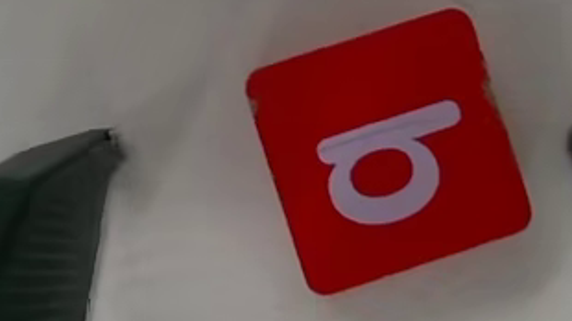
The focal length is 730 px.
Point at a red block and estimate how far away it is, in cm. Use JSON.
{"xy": [392, 161], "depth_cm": 9.2}
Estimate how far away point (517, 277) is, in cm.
10.2
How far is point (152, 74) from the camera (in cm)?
10.3
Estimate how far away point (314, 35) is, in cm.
10.4
